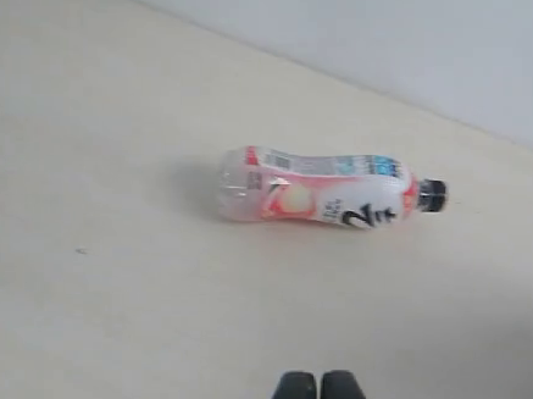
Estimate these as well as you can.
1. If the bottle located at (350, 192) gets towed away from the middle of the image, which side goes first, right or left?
Right
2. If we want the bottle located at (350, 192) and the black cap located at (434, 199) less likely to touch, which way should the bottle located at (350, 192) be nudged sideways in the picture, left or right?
Left
